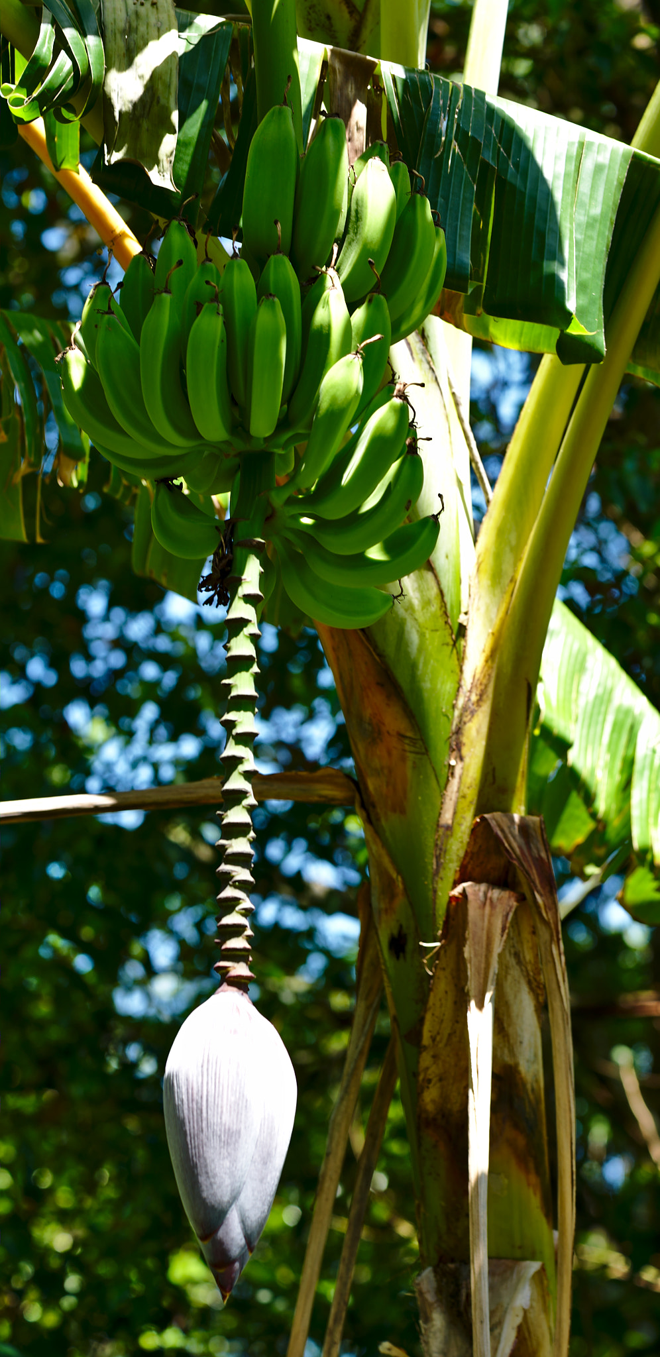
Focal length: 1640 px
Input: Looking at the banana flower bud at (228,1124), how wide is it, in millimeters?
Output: 89 millimeters, roughly.
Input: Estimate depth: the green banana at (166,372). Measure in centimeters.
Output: I'd estimate 134.7 centimeters.
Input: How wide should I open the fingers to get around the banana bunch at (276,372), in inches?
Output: Best guess: 11.4 inches.
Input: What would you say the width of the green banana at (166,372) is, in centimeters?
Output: Probably around 3.3 centimeters.
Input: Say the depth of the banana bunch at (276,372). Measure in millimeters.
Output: Estimated at 1305 millimeters.
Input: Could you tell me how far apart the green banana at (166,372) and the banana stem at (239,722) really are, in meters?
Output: 0.308 meters or so.
